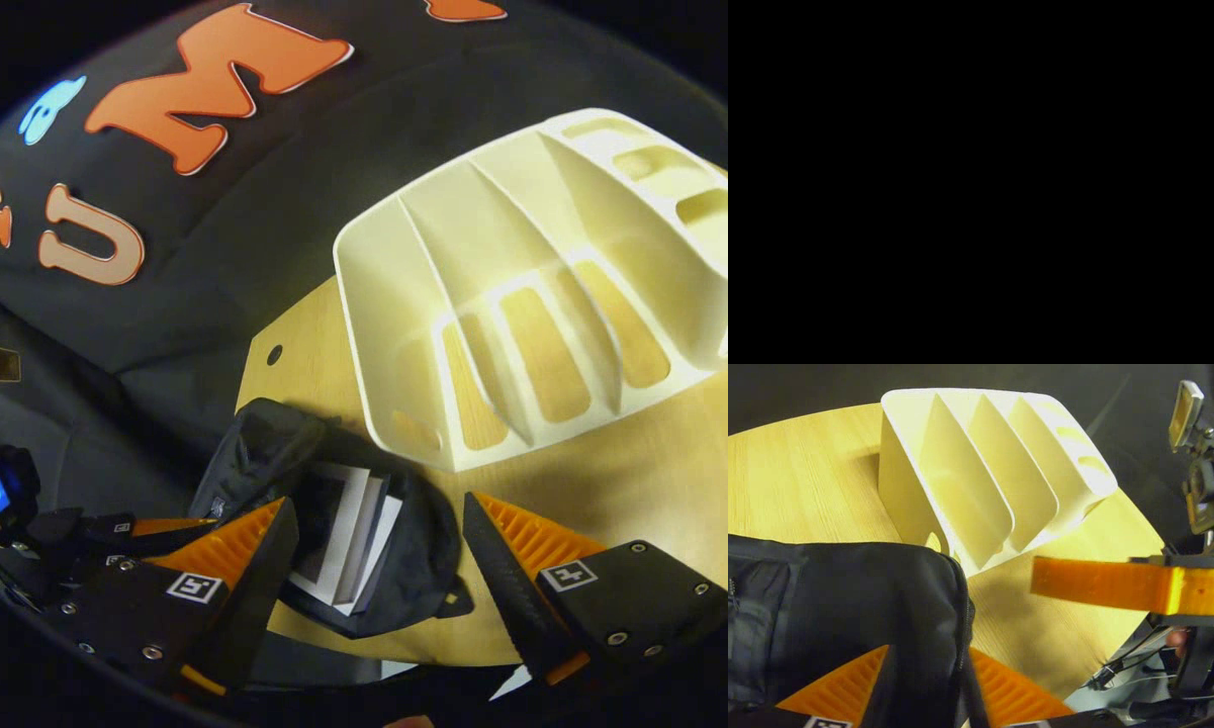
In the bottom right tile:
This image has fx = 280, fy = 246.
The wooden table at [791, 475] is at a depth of 354mm.
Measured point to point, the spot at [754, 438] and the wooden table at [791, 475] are 158mm apart.
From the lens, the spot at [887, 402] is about 274mm away.
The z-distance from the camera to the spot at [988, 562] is 386mm.
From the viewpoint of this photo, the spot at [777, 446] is 367mm away.
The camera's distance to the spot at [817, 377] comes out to 359mm.
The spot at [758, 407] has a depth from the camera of 335mm.
